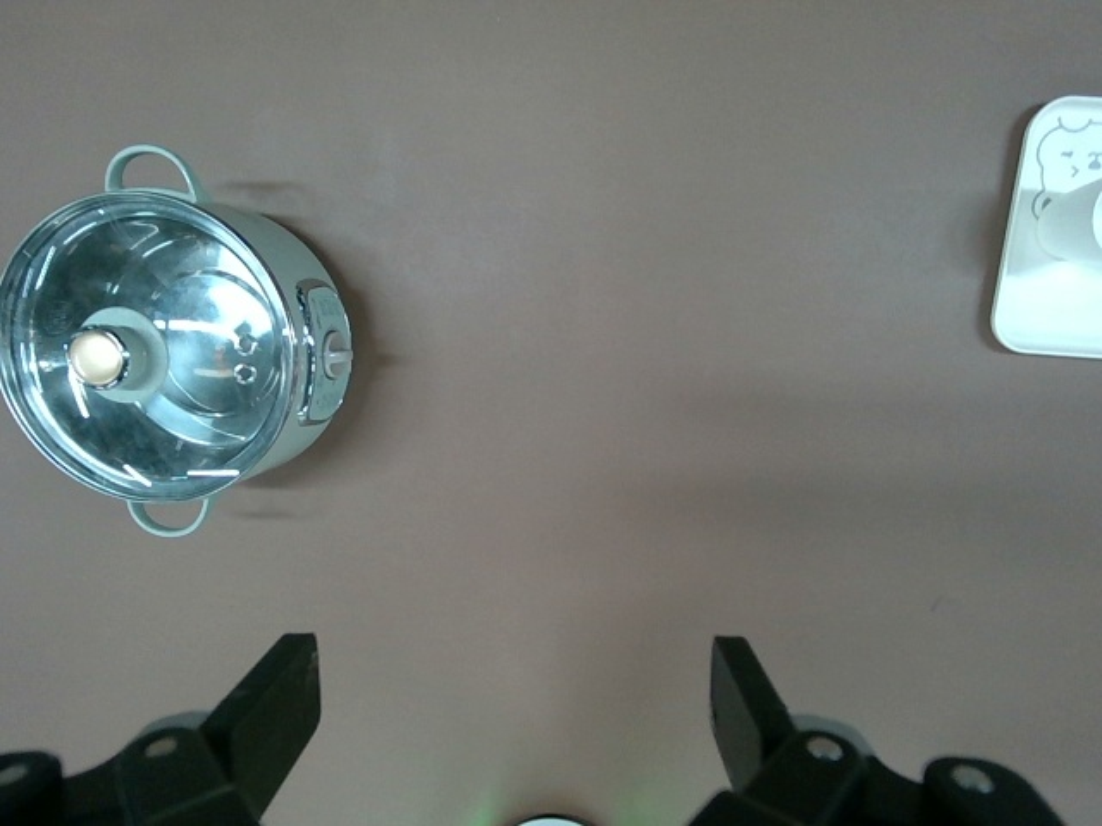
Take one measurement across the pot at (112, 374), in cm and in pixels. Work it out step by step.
Actual size ≈ 26.3 cm
Edges: (49, 459), (281, 228)
Size in the image = √((281 − 49)² + (459 − 228)²) = 327 px
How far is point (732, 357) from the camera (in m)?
0.630
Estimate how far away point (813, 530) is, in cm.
65.5
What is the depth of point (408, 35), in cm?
59.1
